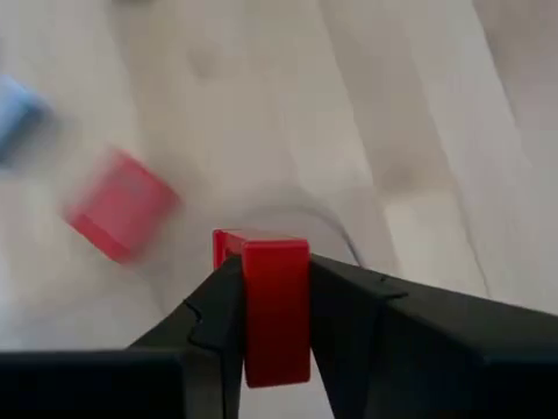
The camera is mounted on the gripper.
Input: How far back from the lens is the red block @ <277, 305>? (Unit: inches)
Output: The camera is 3.4 inches from the red block @ <277, 305>.
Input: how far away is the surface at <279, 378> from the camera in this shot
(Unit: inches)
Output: I'd estimate 3.4 inches.
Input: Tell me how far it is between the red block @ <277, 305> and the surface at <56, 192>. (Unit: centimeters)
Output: Somewhere around 22.1 centimeters.
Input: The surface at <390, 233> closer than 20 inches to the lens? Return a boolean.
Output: True
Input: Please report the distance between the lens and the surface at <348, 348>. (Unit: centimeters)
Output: 7.3 centimeters or so.
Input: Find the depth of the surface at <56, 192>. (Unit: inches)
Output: 9.6 inches, roughly.
